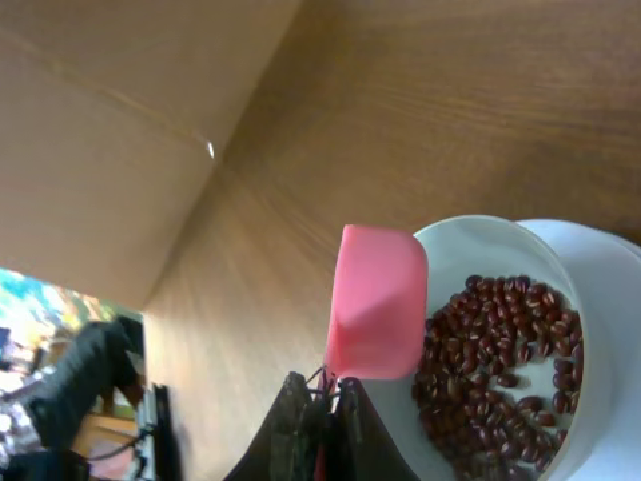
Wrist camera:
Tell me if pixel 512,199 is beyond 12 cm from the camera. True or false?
True
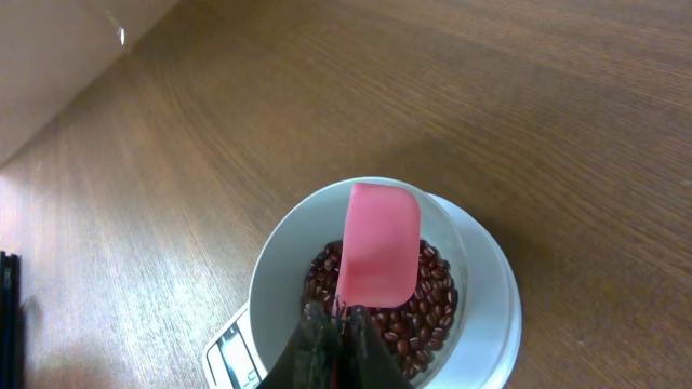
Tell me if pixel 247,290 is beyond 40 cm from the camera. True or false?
False
